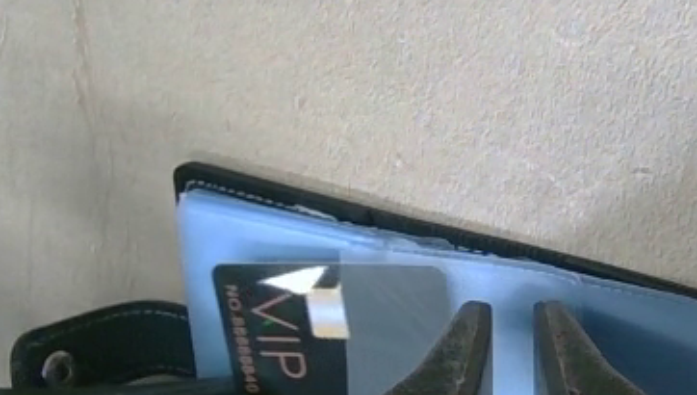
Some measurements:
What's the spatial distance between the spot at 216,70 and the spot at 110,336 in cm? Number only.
7.5

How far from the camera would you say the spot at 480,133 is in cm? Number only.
15.2

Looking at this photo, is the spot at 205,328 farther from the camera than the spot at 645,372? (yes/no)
yes

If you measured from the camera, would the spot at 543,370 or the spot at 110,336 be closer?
spot at 543,370

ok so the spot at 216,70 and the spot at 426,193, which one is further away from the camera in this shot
spot at 216,70

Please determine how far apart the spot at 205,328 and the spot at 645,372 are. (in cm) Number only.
10.7

